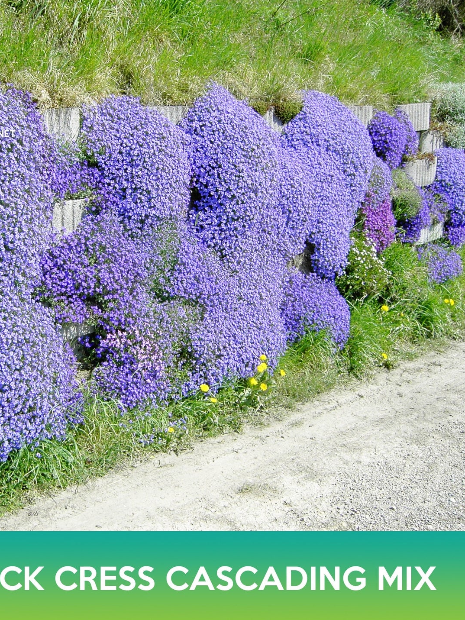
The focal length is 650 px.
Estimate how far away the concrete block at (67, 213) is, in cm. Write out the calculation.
Edges: (52, 211), (85, 211)
Actual span ≈ 19.9 cm
Span in the image = 85 − 52 = 33 px
Distance from the camera = focal length × actual span ÷ span in the image = 650 × 19.9 ÷ 33 = 392.0 cm
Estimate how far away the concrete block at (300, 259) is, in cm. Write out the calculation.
Edges: (310, 242), (299, 270)
Actual span ≈ 25.2 cm
Span in the image = √((310 − 299)² + (270 − 242)²) = 30 px
Distance from the camera = focal length × actual span ÷ span in the image = 650 × 25.2 ÷ 30 = 546.0 cm
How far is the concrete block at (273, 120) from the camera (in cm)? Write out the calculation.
Edges: (267, 110), (280, 131)
Actual span ≈ 20.9 cm
Span in the image = √((280 − 267)² + (131 − 110)²) = 25 px
Distance from the camera = focal length × actual span ÷ span in the image = 650 × 20.9 ÷ 25 = 543.4 cm
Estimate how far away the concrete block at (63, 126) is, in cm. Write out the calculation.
Edges: (43, 122), (80, 122)
Actual span ≈ 22.3 cm
Span in the image = 80 − 43 = 37 px
Distance from the camera = focal length × actual span ÷ span in the image = 650 × 22.3 ÷ 37 = 391.8 cm
